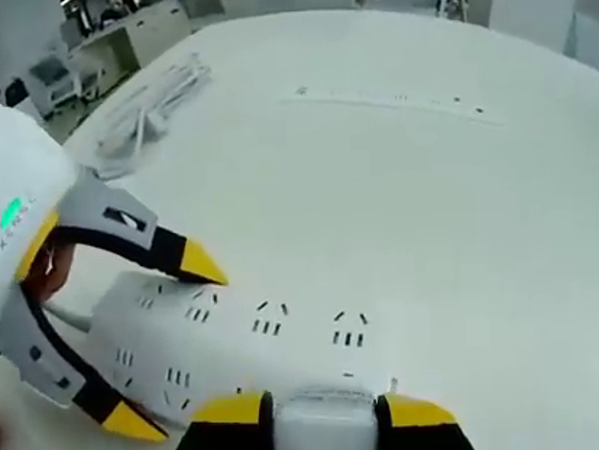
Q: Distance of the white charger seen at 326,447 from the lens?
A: ~2.9 in
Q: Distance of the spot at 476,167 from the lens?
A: ~10.0 in
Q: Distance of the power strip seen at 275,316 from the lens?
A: ~6.4 in
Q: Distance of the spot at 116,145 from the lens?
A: ~13.4 in
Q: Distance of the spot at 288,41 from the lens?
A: ~21.2 in
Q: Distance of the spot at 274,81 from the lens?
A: ~16.1 in
